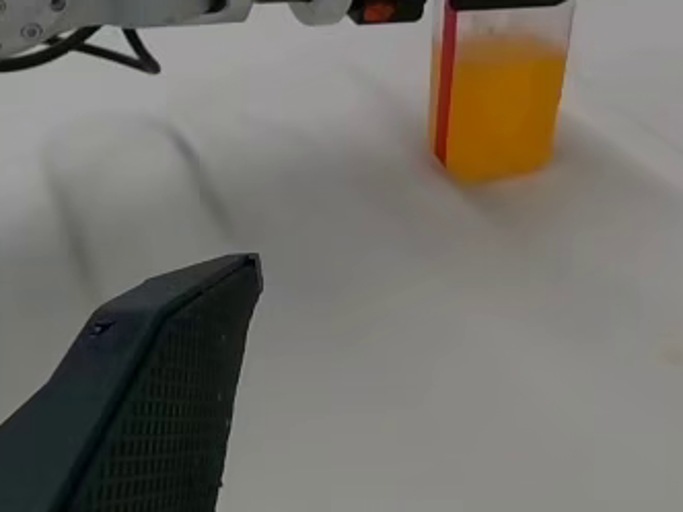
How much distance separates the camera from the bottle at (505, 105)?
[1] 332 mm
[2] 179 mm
1
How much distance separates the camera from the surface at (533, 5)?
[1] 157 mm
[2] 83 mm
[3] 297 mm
3
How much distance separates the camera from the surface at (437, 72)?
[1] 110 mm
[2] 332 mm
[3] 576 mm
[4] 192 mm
2
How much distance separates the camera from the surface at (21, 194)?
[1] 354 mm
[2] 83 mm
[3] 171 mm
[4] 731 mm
1
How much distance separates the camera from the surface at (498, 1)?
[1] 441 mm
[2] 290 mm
2
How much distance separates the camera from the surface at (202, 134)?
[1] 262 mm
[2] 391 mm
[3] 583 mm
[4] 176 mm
2
